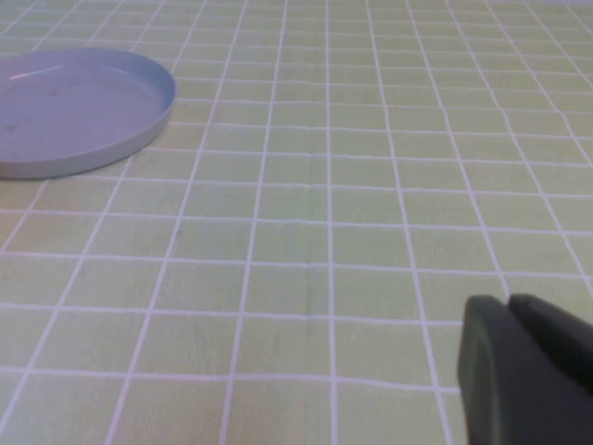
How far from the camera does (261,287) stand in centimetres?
31.3

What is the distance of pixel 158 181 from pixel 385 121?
0.199m

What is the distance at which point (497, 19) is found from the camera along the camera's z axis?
67.4cm

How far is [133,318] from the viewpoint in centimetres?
29.1

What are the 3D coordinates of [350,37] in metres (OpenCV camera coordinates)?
(0.067, -0.208, 0.609)

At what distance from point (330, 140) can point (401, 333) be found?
0.640ft

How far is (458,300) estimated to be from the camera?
314mm

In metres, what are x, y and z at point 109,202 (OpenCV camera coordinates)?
(-0.116, -0.017, 0.365)

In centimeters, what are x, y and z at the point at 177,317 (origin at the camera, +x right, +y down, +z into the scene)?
(-5.8, 4.7, 29.3)

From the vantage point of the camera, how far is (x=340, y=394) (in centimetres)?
26.3

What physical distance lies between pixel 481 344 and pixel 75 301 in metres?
0.249

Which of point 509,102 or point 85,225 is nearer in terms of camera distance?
point 85,225

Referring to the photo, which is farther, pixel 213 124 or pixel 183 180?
pixel 213 124

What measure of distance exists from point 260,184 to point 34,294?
0.161m

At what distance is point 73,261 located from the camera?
1.052 ft

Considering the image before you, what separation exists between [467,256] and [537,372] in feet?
0.873

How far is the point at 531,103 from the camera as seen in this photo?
1.669 feet

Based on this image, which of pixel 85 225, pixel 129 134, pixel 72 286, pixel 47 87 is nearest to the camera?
pixel 72 286

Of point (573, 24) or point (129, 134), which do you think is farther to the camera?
point (573, 24)

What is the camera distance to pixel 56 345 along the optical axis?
27.6 cm

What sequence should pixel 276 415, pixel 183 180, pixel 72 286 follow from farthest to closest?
pixel 183 180 → pixel 72 286 → pixel 276 415

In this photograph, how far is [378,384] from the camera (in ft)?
0.880

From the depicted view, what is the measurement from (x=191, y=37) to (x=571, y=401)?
570mm
